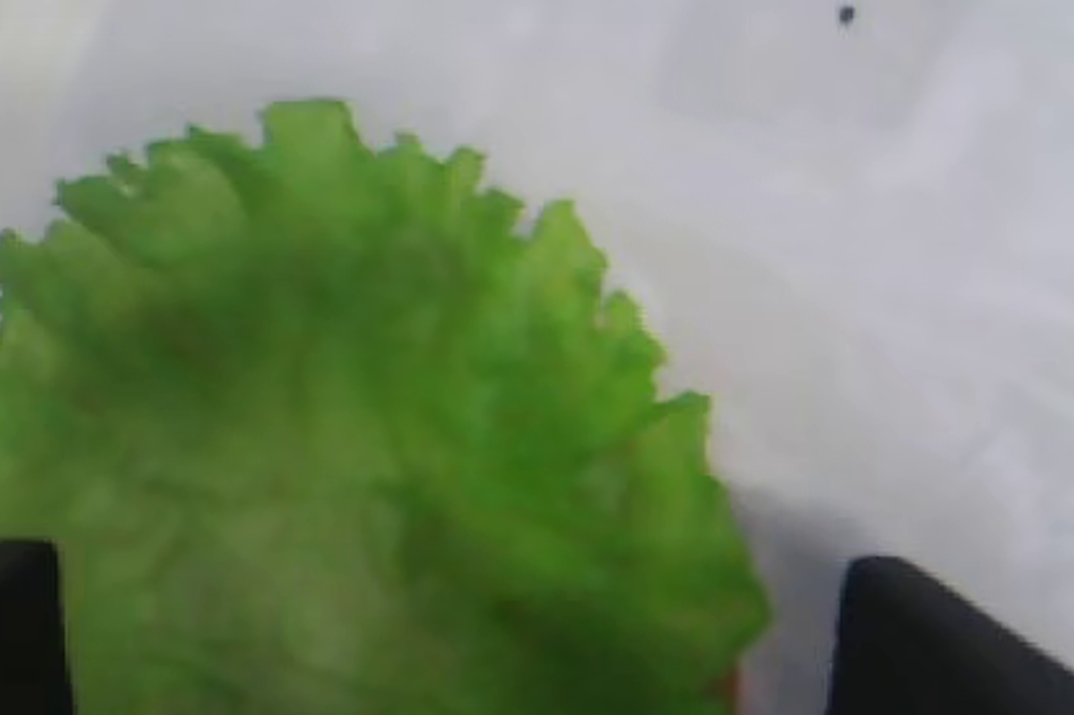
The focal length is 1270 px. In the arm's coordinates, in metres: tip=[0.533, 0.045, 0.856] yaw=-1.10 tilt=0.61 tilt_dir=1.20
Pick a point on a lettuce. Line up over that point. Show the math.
Lettuce: at (417, 594)
Going straight down, the gripper lands at: (535, 591)
Offset right in the image ~ -0.014 m
Offset up in the image ~ -0.001 m
Image right, in the arm's axes = (cos(yaw), sin(yaw)) = (cos(-1.10), sin(-1.10)) = (0.454, -0.891)
Image up, in the arm's axes = (-sin(yaw), cos(yaw)) = (0.891, 0.454)
Move = offset right * image right + offset up * image up = -0.014 * (0.454, -0.891) + (-0.001) * (0.891, 0.454) = (-0.007, 0.012) m
New position = tip + move = (0.533, 0.045) + (-0.007, 0.012) = (0.526, 0.057) m
Length of the move = sqrt((-0.007)**2 + 0.012**2) = 0.014 m
Lined up to begin with (within 0.02 m)? 0.014 < 0.02, so yes
